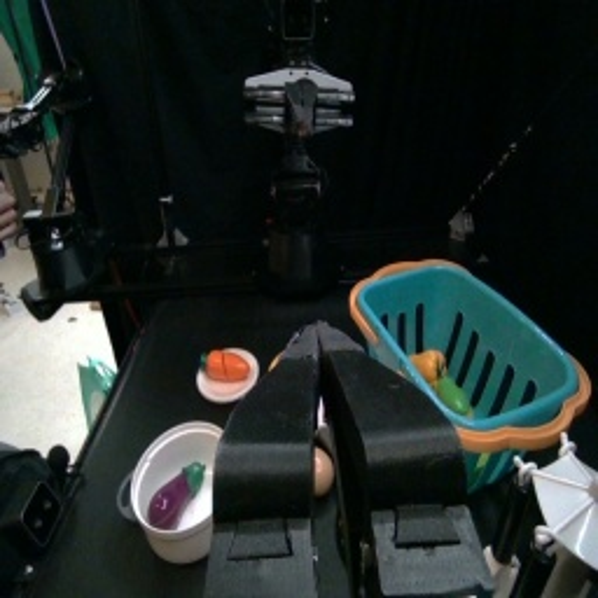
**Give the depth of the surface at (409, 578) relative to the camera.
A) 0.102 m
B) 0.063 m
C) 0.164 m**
B

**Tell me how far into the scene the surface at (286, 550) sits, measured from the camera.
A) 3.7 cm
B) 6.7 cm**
B

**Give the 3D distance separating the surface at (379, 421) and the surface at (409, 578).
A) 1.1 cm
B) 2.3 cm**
B

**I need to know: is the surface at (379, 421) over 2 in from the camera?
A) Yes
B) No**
A

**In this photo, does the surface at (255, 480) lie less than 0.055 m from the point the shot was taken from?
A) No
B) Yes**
A

